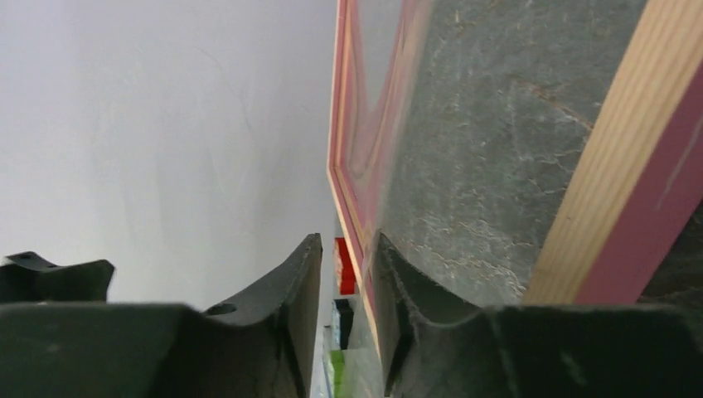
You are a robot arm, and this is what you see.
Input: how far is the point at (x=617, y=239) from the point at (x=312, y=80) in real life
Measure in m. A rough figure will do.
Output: 0.57 metres.
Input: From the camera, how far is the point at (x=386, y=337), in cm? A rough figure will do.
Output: 9 centimetres.
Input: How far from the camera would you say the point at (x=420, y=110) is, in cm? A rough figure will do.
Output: 23 centimetres.
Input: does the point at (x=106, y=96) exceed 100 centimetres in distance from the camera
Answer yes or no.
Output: No.
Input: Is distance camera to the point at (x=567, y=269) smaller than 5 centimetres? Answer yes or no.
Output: No.
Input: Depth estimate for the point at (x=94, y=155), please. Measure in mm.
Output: 576 millimetres.
